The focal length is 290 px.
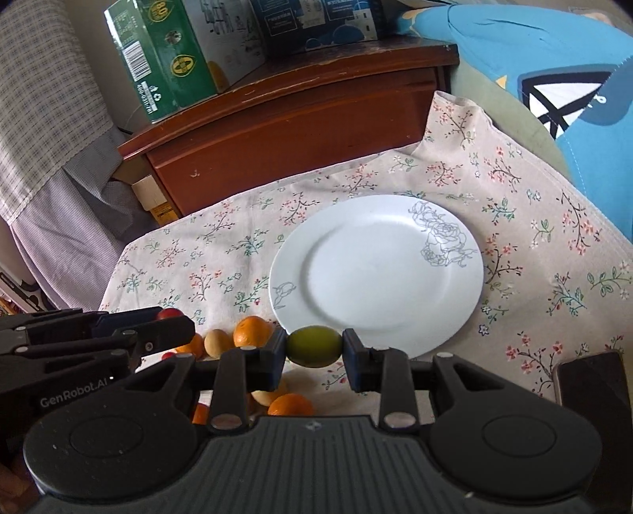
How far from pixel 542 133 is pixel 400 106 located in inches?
8.36

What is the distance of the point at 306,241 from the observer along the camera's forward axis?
0.322 metres

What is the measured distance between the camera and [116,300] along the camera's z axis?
0.370 meters

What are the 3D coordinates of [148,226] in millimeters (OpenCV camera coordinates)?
(-384, -93, 615)

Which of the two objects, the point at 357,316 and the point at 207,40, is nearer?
the point at 357,316

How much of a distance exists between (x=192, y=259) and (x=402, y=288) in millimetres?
277

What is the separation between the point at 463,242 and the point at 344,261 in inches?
4.78

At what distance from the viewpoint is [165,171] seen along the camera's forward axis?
395 mm

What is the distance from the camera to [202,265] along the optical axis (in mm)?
367

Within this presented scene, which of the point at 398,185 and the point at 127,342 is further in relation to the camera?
the point at 398,185

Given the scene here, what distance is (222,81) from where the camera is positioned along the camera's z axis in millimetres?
320

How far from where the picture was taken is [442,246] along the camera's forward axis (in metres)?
0.271

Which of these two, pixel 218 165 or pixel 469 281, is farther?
pixel 218 165

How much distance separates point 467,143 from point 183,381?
394 mm

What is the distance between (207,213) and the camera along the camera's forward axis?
1.429 feet

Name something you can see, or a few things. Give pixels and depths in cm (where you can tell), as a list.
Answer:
- white plate (376, 269): 28.0 cm
- tan fruit (217, 343): 25.1 cm
- red fruit (169, 313)
- green fruit (315, 346): 13.3 cm

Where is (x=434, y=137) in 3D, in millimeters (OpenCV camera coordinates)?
(169, -177, 353)

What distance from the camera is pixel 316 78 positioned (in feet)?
1.000
